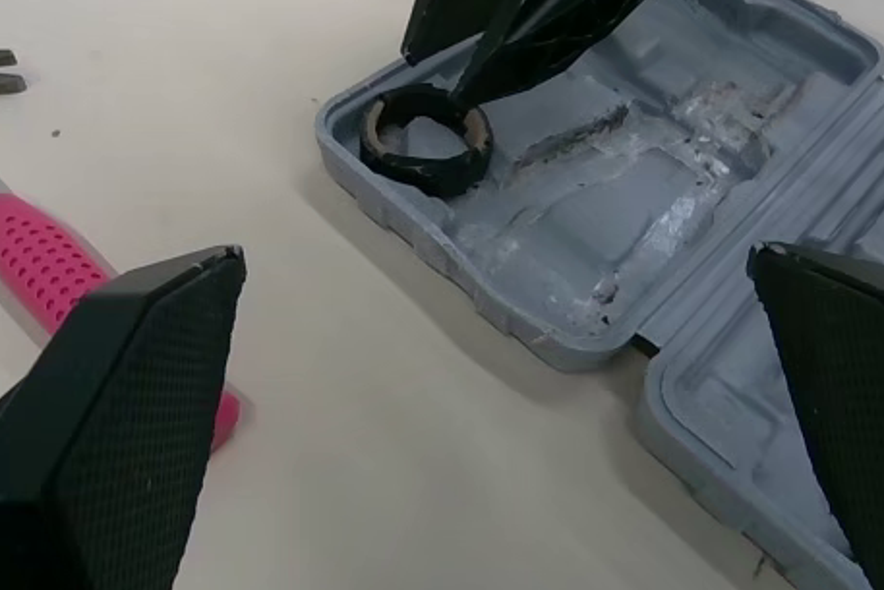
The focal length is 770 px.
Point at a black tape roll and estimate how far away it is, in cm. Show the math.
Location: (449, 177)
Edge pixels: (366, 114), (488, 163)
Size in pixels = sqrt((488 - 366)**2 + (163 - 114)**2) = 131 px
Physical size ~ 4.3 cm
Depth = focal length * physical size / size in pixels = 770 * 4.3 / 131 = 25.3 cm
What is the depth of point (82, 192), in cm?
25.3
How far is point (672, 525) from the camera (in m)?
0.193
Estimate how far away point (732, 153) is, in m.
0.271
